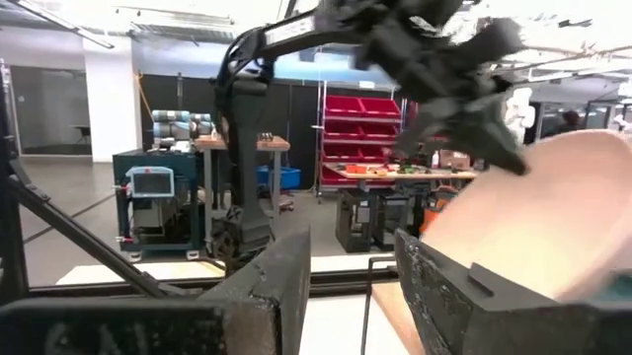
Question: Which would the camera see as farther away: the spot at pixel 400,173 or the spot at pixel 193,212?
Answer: the spot at pixel 400,173

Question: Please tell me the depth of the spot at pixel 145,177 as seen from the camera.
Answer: approx. 2.3 metres

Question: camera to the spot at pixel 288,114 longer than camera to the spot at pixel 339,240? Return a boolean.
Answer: true

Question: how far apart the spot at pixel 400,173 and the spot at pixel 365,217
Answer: approx. 0.6 metres

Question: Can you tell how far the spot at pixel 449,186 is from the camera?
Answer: approx. 3.2 metres

